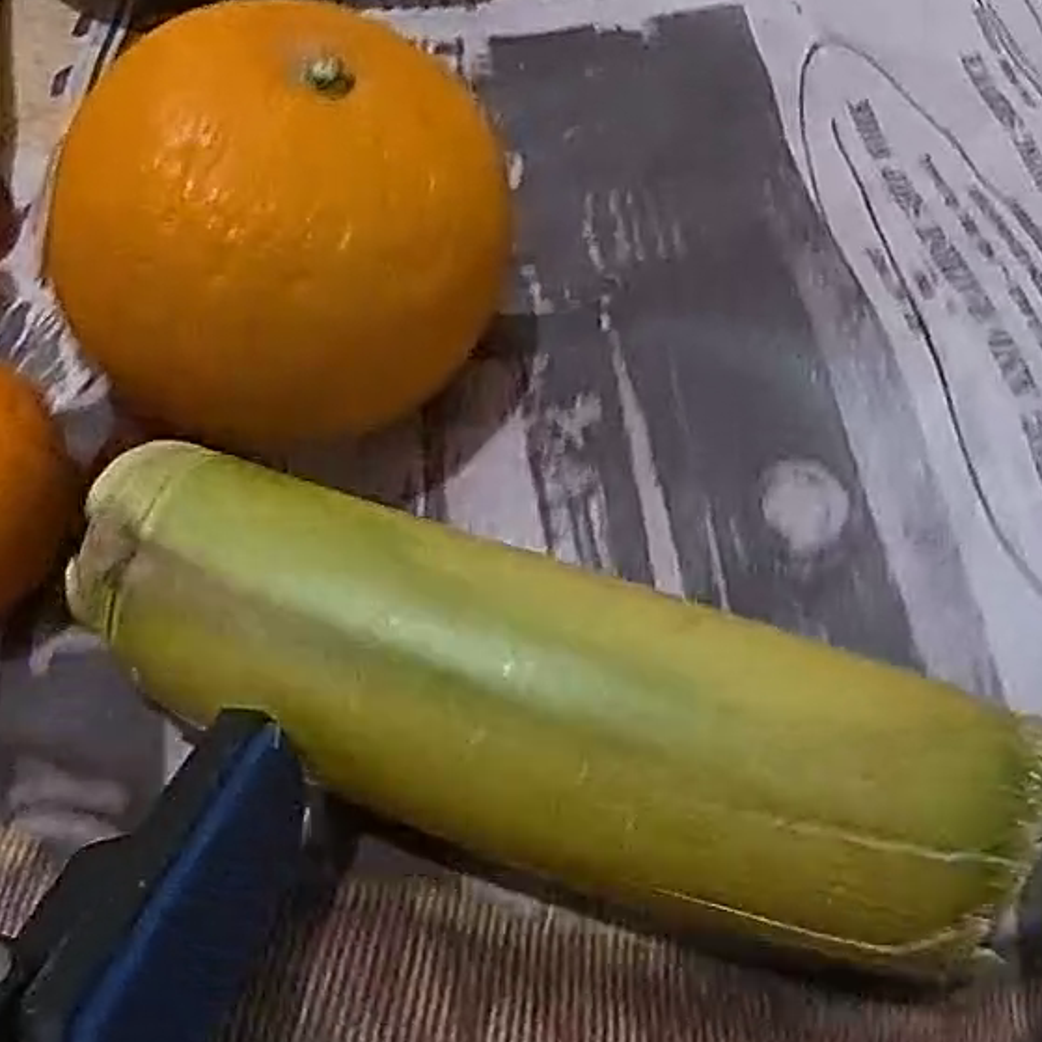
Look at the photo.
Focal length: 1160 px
Imagine wiping the image blank with a sideways stroke beginning at the left border. Does the newspaper-print cloth at pixel x=1016, y=260 vanish ahead of the centre point?
Options: no | yes

no

Using clock directions with 12 straight ahead, is the newspaper-print cloth at pixel x=1016, y=260 nearer 9 o'clock or 3 o'clock for someone behind the camera facing the same way?
Options: 3 o'clock | 9 o'clock

3 o'clock

Suppose the robot picks up the big orange at pixel x=282, y=226, then the yellow-green corn cob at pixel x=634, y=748. Which way does its hand move between the picks, right or left?
Options: left | right

right

Which side edge of the image does the yellow-green corn cob fail to be nearer to than the big orange at pixel x=282, y=226, left or right?
Options: right | left

left

If fog creeps into the image from the top edge, which of the yellow-green corn cob or the big orange at pixel x=282, y=226 is swallowed first?
Options: the big orange | the yellow-green corn cob

the big orange

